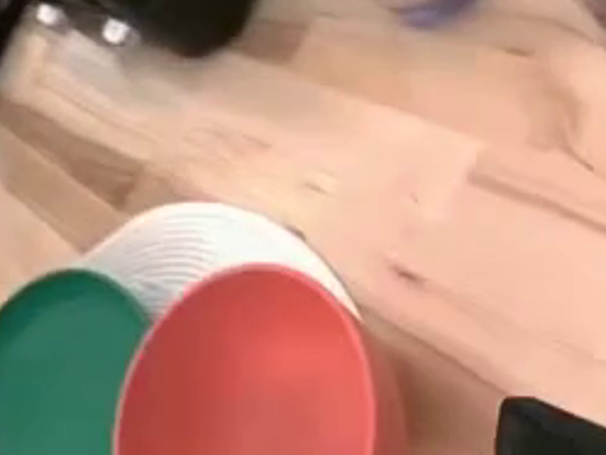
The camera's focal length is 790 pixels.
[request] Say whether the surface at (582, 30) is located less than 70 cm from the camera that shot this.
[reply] yes
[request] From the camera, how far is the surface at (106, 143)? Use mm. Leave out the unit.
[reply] 615
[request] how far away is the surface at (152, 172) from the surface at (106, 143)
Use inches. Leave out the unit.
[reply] 2.8
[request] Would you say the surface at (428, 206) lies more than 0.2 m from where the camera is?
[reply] yes
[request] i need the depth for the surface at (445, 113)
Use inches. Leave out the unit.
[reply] 17.4
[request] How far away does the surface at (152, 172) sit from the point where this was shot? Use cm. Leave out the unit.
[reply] 56.8
